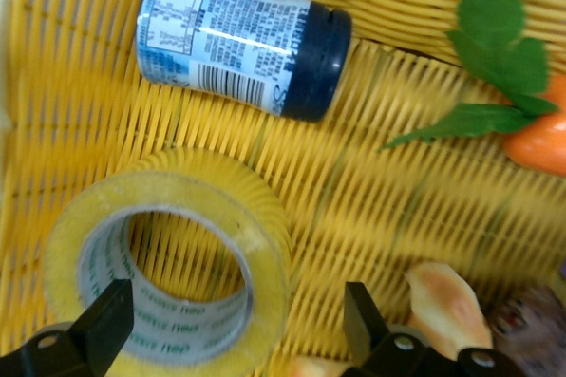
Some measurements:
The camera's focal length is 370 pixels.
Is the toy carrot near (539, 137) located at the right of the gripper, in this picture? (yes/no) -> yes
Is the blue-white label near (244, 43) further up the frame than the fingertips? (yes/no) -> yes
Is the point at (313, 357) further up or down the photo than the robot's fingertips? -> down
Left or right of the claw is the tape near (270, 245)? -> right
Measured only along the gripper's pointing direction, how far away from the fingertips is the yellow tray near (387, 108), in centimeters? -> 3.0cm
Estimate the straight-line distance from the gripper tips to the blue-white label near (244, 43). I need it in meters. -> 0.106m
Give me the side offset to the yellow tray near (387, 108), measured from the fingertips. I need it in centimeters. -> right 7.2cm
